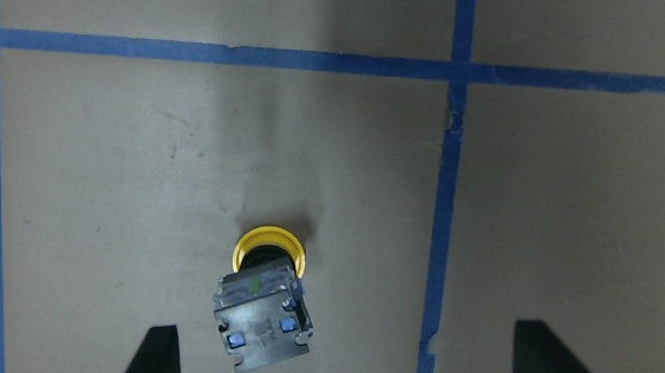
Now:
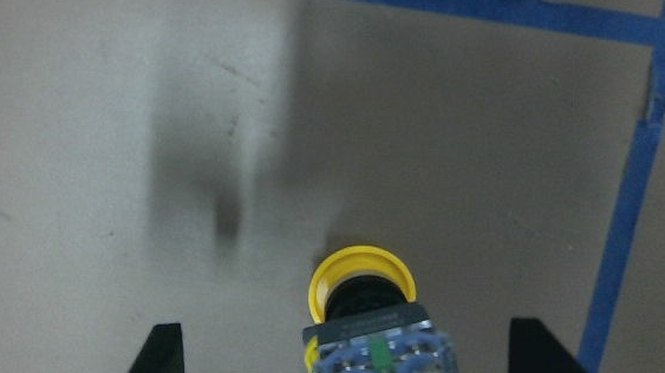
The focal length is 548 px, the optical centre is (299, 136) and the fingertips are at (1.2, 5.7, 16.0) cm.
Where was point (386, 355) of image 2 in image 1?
[257, 285]
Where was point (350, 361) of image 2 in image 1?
[237, 290]
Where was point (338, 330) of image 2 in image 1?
[235, 276]
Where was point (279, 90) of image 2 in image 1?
[201, 126]
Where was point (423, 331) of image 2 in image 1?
[281, 270]
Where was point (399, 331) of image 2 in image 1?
[269, 272]
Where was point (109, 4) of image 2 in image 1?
[87, 80]
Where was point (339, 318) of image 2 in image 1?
[242, 270]
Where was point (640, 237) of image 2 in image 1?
[458, 209]
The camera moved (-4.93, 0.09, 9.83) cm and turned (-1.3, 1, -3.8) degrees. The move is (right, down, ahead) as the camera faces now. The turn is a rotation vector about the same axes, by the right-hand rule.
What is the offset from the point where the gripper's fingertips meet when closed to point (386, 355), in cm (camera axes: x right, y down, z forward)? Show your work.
In image 1: (257, 285)
Lens distortion: small
Without the rotation = (257, 285) rotated by (1.3, -1, 3.8) degrees = (238, 269)
Parallax in x = 238 - 386 = -148 px
Pixels from centre = 238 - 299 = -61 px
Depth = (focal length * move right - pixels from centre * move ahead) / parallax = (548 * (-4.93) - (-61) * 9.83) / (-148) = (-2701.64 - (-599.63)) / (-148) = -2102.01 / (-148) = 14.2 cm
Right of the camera = (x - centre x) * depth / focal length = (386 - 299) * 14.2 / 548 = 2.3 cm
Down from the camera = (y - centre y) * depth / focal length = (355 - 136) * 14.2 / 548 = 5.7 cm
From the fingertips = (right, down, depth) - fingertips = (2.3, 5.7, 14.2) - (1.2, 5.7, 16.0) = (1.1, 0.0, -1.8) cm
Between the fingers? yes
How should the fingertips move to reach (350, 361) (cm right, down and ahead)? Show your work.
In image 1: (237, 290)
Lens distortion: small
Without the rotation = (237, 290) rotated by (1.3, -1, 3.8) degrees = (218, 272)
Parallax in x = 218 - 350 = -132 px
Pixels from centre = 218 - 299 = -81 px
Depth = (focal length * move right - pixels from centre * move ahead) / parallax = (548 * (-4.93) - (-81) * 9.83) / (-132) = (-2701.64 - (-796.23)) / (-132) = -1905.41 / (-132) = 14.4 cm
Right of the camera = (x - centre x) * depth / focal length = (350 - 299) * 14.4 / 548 = 1.3 cm
Down from the camera = (y - centre y) * depth / focal length = (361 - 136) * 14.4 / 548 = 5.9 cm
From the fingertips = (right, down, depth) - fingertips = (1.3, 5.9, 14.4) - (1.2, 5.7, 16.0) = (0.1, 0.2, -1.6) cm
Between the fingers? yes
